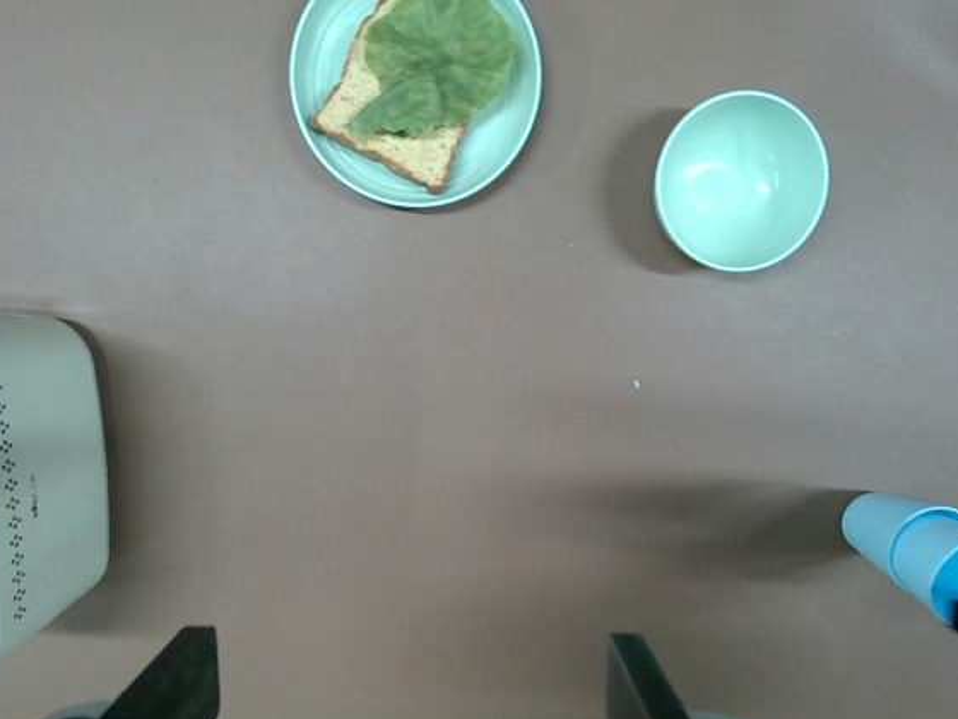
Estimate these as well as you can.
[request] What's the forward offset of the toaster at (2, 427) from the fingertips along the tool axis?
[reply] 281 mm.
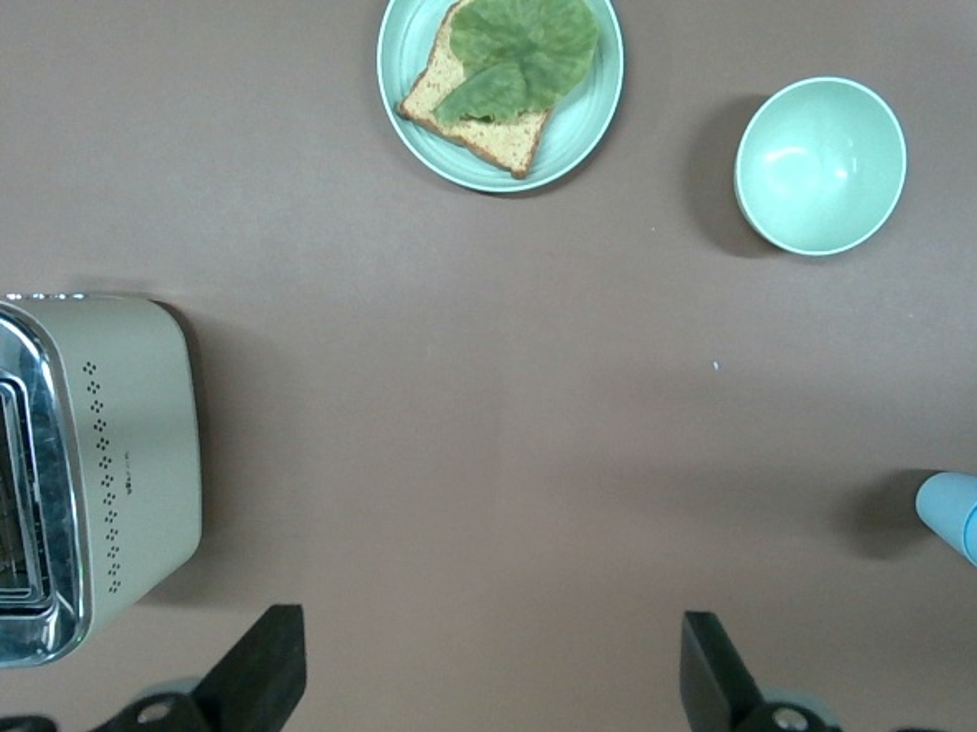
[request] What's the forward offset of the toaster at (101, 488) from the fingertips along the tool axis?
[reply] 276 mm.
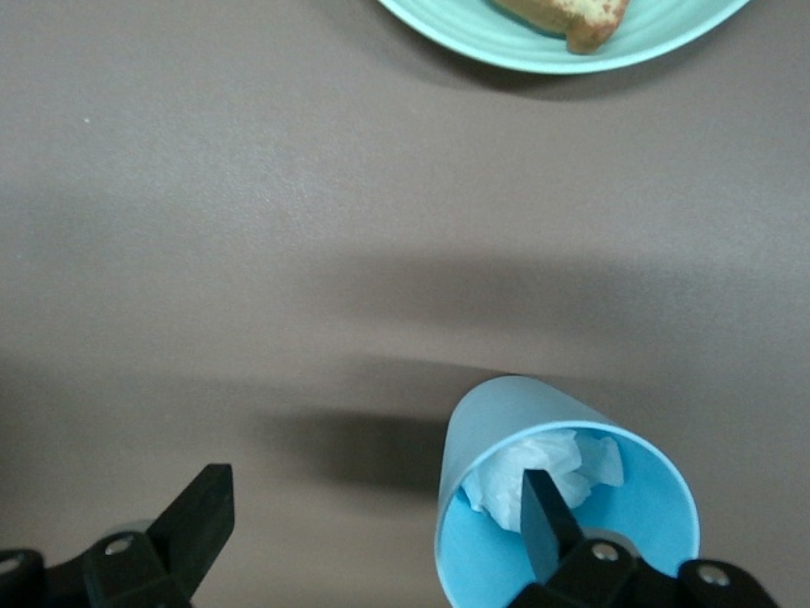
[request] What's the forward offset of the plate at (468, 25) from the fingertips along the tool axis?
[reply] 37 mm.
